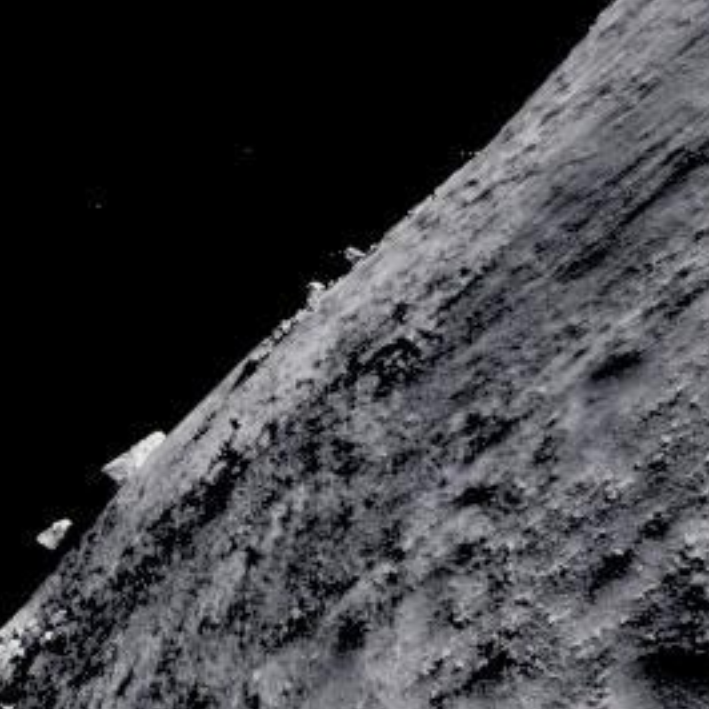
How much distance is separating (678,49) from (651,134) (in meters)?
3.72

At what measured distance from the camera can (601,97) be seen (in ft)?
63.7

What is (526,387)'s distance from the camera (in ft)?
35.3

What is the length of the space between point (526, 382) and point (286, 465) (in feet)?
35.5

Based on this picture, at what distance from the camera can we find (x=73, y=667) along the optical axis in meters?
29.2

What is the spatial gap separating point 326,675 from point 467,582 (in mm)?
2554

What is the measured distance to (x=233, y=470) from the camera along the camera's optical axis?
2868 cm

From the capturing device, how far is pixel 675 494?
574cm

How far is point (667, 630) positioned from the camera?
4.90m

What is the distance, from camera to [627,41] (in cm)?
2208

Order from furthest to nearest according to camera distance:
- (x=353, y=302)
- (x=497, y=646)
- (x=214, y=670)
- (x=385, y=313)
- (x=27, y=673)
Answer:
(x=27, y=673), (x=353, y=302), (x=385, y=313), (x=214, y=670), (x=497, y=646)

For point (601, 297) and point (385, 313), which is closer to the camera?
point (601, 297)

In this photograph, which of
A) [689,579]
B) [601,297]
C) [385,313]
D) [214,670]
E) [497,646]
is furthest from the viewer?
[385,313]

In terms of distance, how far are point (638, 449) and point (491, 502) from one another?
257 centimetres

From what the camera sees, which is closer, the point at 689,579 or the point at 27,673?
the point at 689,579

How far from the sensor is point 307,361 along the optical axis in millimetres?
32424

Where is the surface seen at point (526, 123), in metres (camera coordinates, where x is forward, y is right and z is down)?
(27.82, 5.55, -7.66)

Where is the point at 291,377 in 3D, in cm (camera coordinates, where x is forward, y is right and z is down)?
(3329, -253, 71)

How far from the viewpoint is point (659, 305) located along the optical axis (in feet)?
27.4

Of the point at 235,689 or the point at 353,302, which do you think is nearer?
the point at 235,689

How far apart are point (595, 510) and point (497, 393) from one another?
5.01m

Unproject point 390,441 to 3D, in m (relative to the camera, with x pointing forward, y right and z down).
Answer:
(14.57, 0.54, 1.35)

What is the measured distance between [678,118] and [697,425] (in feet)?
28.6
